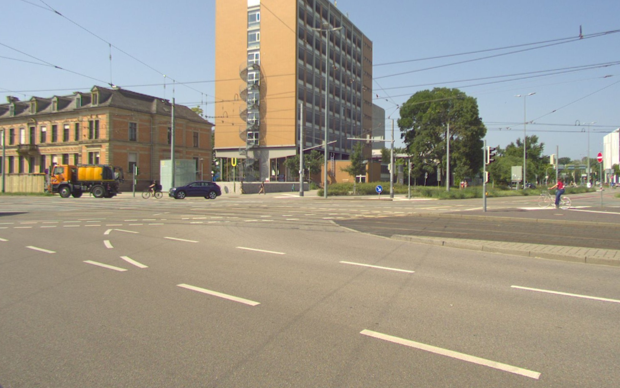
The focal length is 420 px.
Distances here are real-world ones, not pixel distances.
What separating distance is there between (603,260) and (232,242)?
8.05 metres

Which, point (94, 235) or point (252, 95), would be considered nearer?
point (94, 235)

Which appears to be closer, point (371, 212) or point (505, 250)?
point (505, 250)

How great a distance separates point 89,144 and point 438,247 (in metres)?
56.9

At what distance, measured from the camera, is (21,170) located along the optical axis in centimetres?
6573

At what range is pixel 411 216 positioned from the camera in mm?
19571

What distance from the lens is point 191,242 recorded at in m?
10.8

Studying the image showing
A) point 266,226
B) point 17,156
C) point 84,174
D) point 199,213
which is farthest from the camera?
point 17,156

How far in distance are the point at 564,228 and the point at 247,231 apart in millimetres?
10797

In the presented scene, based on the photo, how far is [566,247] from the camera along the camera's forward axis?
365 inches

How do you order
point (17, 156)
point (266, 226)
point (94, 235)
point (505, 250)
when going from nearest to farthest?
point (505, 250), point (94, 235), point (266, 226), point (17, 156)

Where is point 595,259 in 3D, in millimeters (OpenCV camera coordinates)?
(5391, 1208, 7915)

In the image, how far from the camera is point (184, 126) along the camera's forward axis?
65956 mm

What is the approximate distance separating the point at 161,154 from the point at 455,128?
167ft

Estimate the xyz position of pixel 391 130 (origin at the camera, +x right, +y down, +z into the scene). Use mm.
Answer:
(7788, -5822, 39643)

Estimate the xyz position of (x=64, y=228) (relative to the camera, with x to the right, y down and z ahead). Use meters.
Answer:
(-8.22, 1.11, 14.41)

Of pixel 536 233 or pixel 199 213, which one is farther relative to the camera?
pixel 199 213

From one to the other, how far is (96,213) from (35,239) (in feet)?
36.2

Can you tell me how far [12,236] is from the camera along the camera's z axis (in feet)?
39.4

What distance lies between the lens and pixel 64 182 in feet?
131

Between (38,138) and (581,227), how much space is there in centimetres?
6963

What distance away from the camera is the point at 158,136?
61295mm

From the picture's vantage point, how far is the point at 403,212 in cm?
2239
